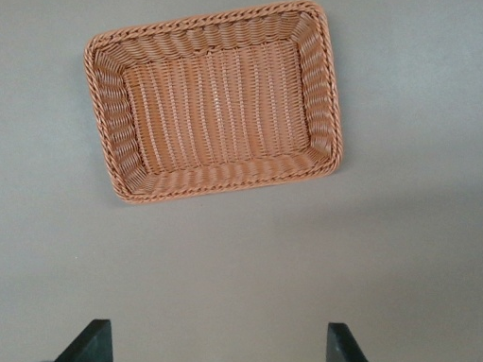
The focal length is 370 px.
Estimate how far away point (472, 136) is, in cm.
58.9
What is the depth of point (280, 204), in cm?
61.2
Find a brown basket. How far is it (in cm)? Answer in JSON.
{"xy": [212, 103], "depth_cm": 57.8}
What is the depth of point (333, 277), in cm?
63.5
